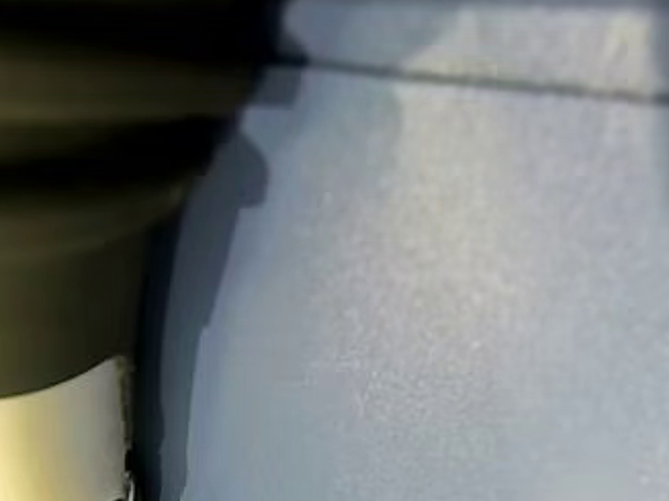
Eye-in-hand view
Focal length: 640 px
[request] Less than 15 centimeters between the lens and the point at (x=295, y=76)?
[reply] yes
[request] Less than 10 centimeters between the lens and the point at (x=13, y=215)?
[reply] yes
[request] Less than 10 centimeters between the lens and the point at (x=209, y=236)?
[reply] yes
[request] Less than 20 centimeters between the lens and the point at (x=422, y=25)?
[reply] yes
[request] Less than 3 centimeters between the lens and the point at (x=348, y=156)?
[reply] no
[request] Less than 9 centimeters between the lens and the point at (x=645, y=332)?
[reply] yes
